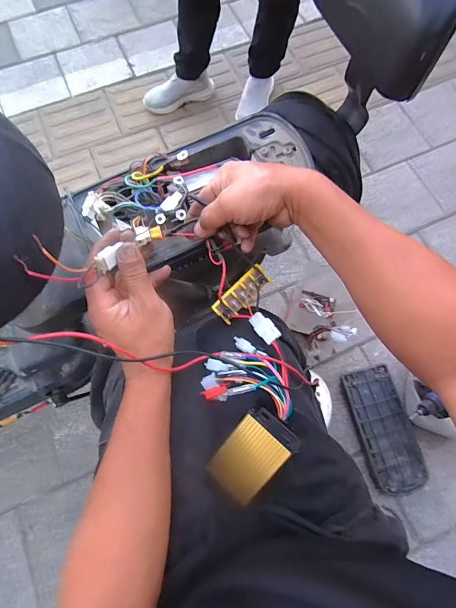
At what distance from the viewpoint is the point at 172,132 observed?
3.732ft

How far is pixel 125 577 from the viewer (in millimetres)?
275

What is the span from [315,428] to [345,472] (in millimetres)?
70

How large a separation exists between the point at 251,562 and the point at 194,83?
130.1 cm

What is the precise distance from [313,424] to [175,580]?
22.1 centimetres

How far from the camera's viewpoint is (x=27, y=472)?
75.7 centimetres

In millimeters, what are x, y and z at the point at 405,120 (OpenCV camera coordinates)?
(623, -644, 1131)

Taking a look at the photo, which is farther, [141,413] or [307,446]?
[307,446]

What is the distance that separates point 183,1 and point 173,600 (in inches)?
52.35

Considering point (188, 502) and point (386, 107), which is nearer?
point (188, 502)

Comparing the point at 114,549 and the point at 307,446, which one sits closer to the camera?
the point at 114,549

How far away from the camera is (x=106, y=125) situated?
114.1cm

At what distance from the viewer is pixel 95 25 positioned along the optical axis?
135.3 cm

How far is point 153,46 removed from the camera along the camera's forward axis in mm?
1264

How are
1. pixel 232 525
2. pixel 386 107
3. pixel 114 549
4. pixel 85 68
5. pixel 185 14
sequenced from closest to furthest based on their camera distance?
pixel 114 549 < pixel 232 525 < pixel 185 14 < pixel 386 107 < pixel 85 68

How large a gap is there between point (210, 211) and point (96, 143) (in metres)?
0.988

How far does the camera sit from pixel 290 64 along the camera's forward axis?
124.2cm

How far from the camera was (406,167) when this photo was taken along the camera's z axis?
1056mm

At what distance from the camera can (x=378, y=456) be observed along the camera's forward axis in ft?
2.578

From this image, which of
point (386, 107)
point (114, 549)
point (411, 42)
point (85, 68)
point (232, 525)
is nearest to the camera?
point (411, 42)

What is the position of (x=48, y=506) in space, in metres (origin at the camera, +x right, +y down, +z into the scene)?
(-0.408, 0.461, 0.740)

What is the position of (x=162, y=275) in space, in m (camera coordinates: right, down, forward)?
(-0.078, -0.034, 0.389)

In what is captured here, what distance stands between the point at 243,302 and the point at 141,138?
37.51 inches
